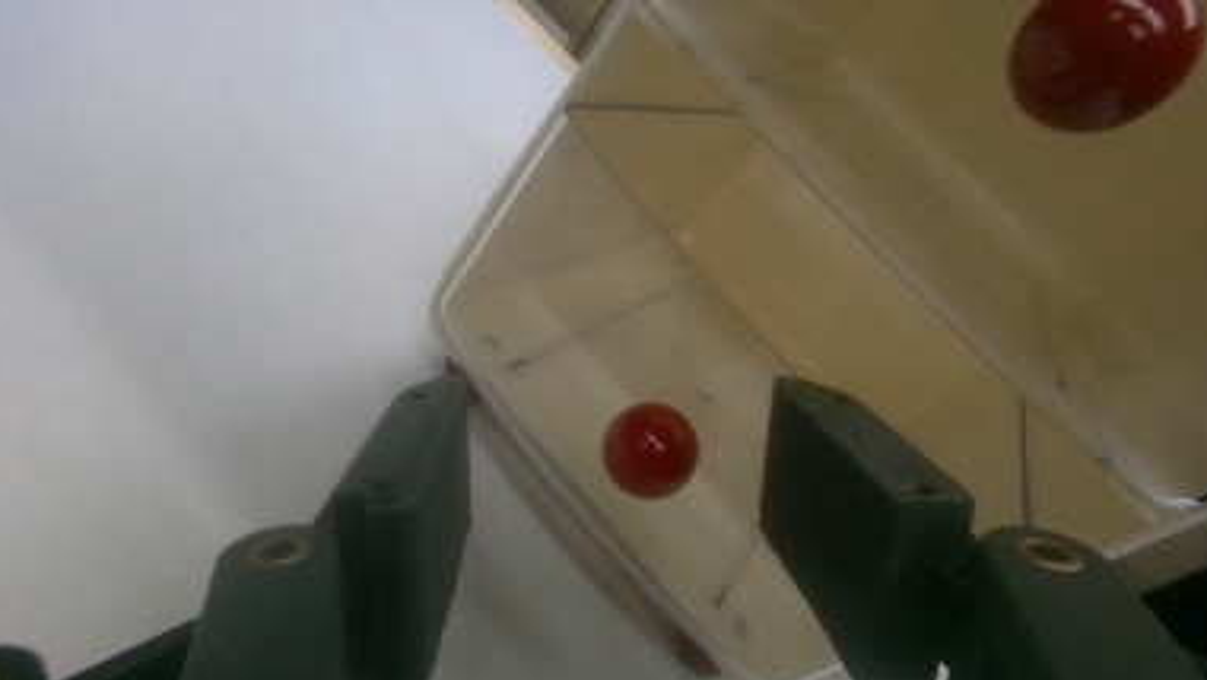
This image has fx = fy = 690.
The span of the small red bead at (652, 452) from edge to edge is 0.6 inches.
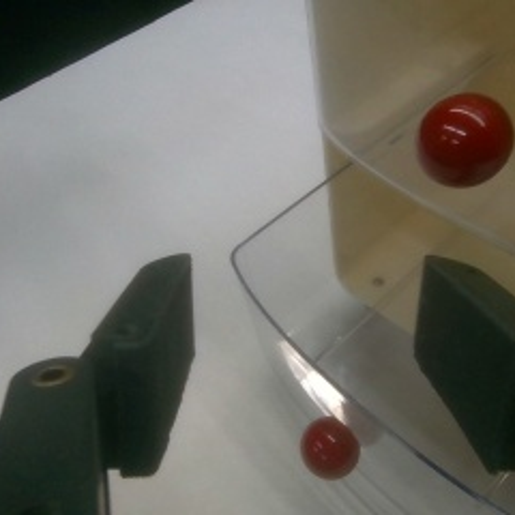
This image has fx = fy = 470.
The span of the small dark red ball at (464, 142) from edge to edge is 0.7 inches.
